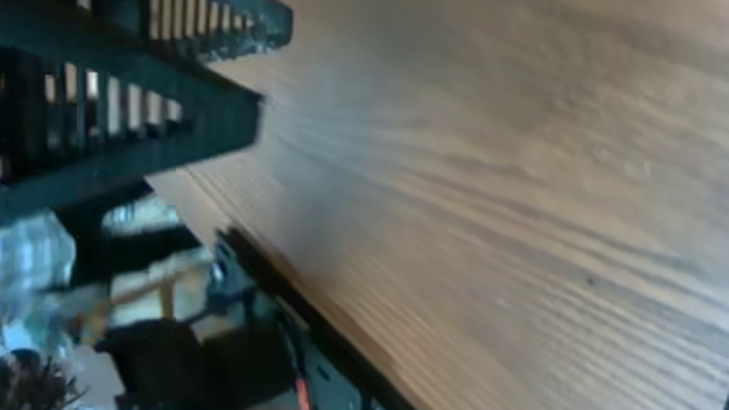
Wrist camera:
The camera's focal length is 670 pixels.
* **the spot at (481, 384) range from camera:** 41.5 centimeters.
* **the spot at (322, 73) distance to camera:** 48.2 centimeters.
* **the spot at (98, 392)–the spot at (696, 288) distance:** 35.6 centimeters.
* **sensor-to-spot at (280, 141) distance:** 55.3 centimeters.
